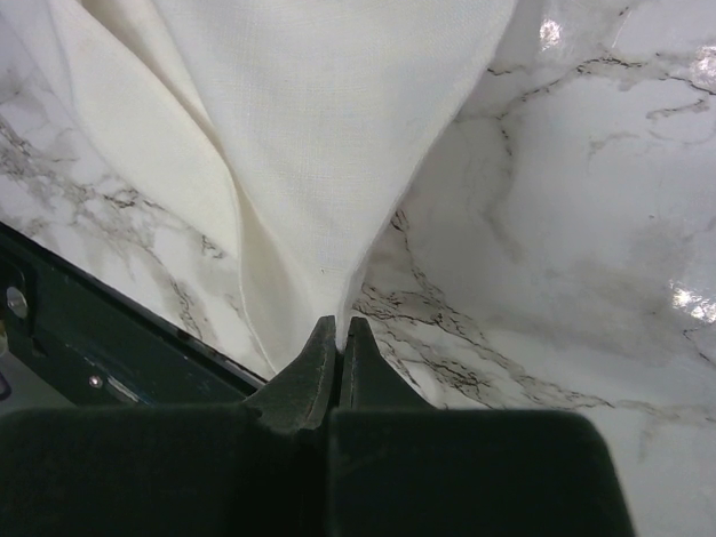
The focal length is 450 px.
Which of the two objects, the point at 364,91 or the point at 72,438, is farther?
the point at 364,91

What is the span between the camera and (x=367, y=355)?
0.349ft

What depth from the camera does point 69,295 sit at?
353mm

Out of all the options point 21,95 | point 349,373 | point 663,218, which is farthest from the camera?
point 21,95

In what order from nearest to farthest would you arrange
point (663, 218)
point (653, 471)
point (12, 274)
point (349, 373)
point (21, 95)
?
point (349, 373) → point (663, 218) → point (653, 471) → point (21, 95) → point (12, 274)

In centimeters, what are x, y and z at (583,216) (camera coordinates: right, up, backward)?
(8.2, 1.9, -16.0)

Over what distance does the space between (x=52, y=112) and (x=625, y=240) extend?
1.121ft

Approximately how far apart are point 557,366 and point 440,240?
0.070 meters

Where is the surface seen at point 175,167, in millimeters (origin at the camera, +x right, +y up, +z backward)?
(-98, 55, -242)

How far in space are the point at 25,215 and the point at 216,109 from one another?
0.240 meters

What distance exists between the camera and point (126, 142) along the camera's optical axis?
25.2 cm

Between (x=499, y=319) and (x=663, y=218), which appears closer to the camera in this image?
(x=663, y=218)

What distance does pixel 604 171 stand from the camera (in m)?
0.153

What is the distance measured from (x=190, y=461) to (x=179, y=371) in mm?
304

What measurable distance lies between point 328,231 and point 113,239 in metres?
0.179

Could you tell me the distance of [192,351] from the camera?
30.1 centimetres

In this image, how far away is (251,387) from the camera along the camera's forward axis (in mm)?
279

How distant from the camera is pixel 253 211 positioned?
0.226 m

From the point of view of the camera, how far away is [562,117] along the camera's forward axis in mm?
154

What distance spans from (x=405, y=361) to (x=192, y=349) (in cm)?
15.9

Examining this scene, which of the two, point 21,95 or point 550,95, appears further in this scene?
point 21,95

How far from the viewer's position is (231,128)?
0.212 metres

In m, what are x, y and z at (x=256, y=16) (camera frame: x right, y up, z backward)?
(-0.044, 0.109, -0.193)
